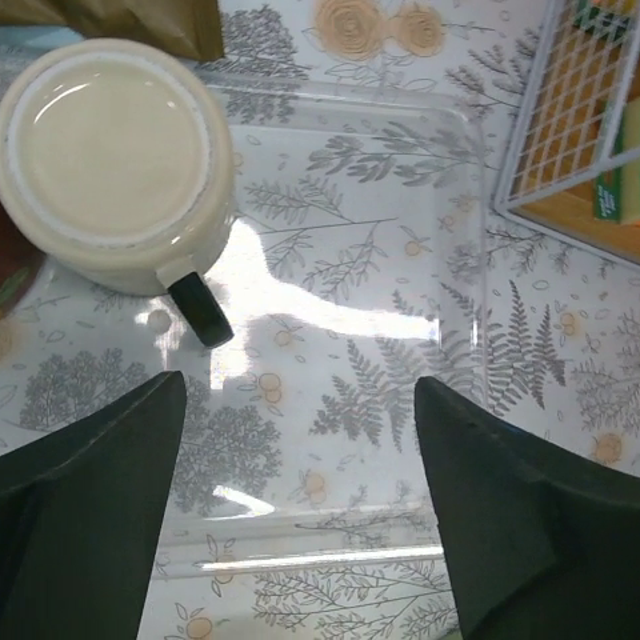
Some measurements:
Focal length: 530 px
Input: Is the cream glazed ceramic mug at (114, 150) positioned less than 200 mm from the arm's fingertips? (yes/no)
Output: Yes.
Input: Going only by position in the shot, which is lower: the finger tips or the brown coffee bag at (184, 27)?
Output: The finger tips.
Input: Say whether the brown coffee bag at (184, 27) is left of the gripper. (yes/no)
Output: Yes.
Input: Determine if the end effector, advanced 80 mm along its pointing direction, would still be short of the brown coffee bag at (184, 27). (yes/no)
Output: Yes.
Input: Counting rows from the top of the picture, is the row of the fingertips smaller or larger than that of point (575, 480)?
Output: Smaller.
